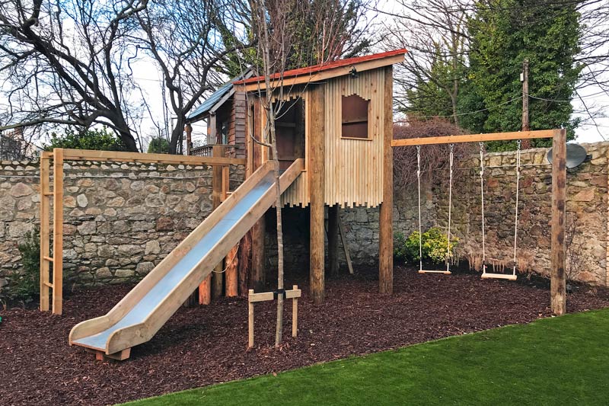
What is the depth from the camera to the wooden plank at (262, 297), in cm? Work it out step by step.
Opposite edges: (248, 297), (274, 297)
True size parallel to the image plane ≈ 28.6 cm
Size in the image = 274 - 248 = 26 px
Focal length ≈ 470 px
Depth = focal length · true size / size in the image = 470 · 28.6 / 26 = 517.0 cm
